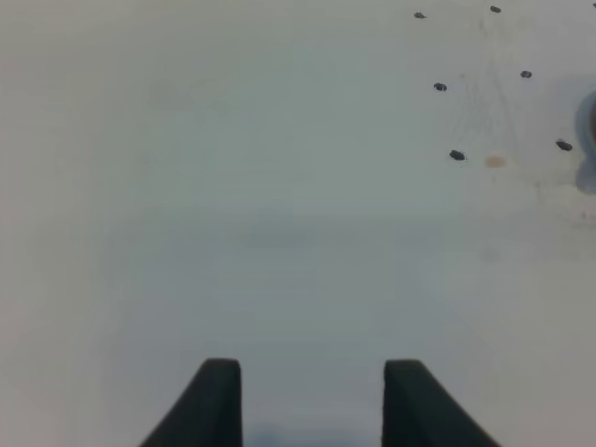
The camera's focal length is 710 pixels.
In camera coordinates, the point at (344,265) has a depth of 41 cm.
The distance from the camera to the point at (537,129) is 48 cm.
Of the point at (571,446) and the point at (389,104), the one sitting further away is the point at (389,104).
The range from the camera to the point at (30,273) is 39 cm.
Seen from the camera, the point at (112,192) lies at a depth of 43 cm.
